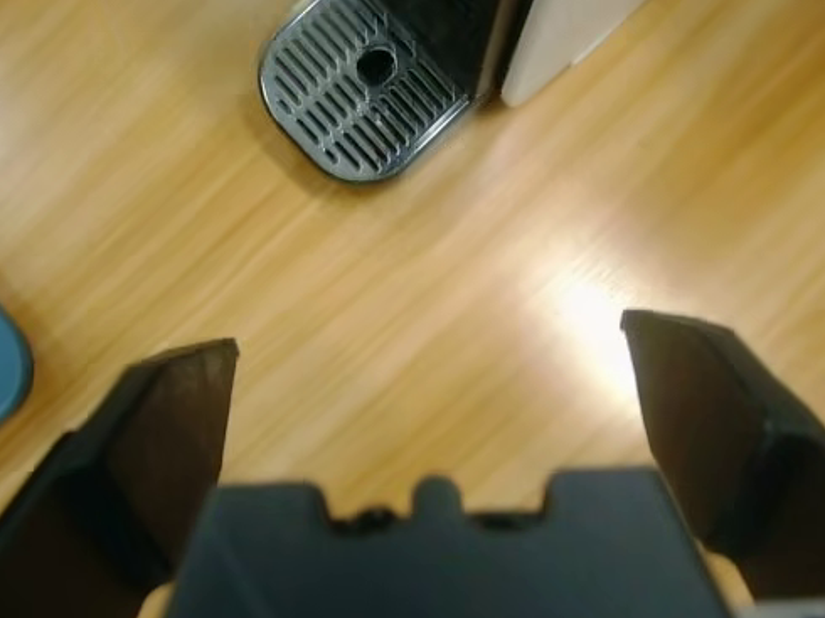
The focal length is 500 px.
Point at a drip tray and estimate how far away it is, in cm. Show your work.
Position in the image: (352, 88)
Opposite edges: (291, 22), (415, 155)
Apparent span = sqrt((415 - 291)**2 + (155 - 22)**2) = 182 px
Actual span ~ 8.4 cm
Depth = focal length * actual span / apparent span = 500 * 8.4 / 182 = 23.1 cm
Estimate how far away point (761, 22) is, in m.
0.268
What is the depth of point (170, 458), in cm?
9.1
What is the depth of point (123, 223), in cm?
25.5
